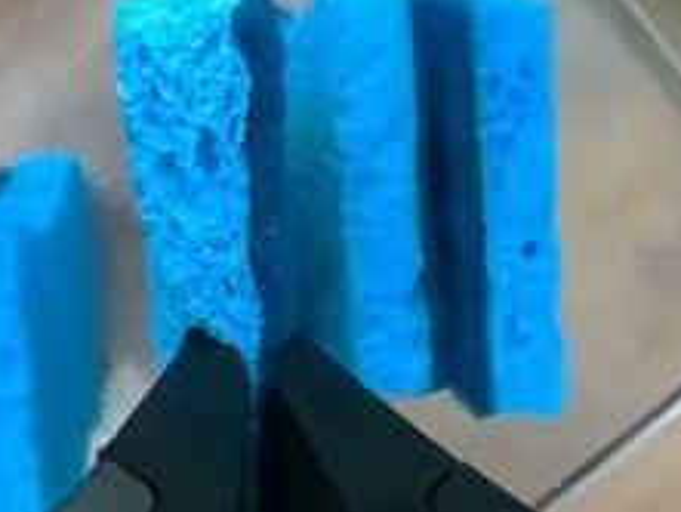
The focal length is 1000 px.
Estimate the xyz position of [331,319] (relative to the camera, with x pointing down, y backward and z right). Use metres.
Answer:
(0.009, -0.153, -0.002)

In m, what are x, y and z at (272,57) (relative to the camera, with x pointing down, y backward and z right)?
(-0.020, -0.102, -0.007)

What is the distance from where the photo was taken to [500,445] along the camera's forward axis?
271 mm

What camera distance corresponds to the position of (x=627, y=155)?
0.27 m

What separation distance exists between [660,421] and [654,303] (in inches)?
1.21

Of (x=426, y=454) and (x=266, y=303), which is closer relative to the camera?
(x=426, y=454)

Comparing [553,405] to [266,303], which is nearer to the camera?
[266,303]

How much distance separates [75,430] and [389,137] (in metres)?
0.07

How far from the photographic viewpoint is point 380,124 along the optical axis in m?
0.15

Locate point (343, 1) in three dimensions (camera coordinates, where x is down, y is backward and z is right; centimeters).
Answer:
(-3.7, -14.6, 0.0)

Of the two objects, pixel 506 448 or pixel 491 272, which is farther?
pixel 506 448

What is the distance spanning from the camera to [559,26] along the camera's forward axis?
263 millimetres

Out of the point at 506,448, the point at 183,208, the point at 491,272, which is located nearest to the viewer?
the point at 183,208

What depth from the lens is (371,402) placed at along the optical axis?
0.09 meters

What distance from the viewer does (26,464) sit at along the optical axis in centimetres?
14.5

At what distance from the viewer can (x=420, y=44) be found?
0.15 metres

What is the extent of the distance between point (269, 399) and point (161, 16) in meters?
0.04

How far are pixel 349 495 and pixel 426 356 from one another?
82 millimetres

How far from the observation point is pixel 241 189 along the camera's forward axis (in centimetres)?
9.8

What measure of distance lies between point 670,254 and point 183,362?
0.20m

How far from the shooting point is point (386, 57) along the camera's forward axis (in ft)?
0.48

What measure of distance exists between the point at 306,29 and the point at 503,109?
0.03m

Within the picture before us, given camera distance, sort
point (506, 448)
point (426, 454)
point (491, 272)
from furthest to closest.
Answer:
1. point (506, 448)
2. point (491, 272)
3. point (426, 454)
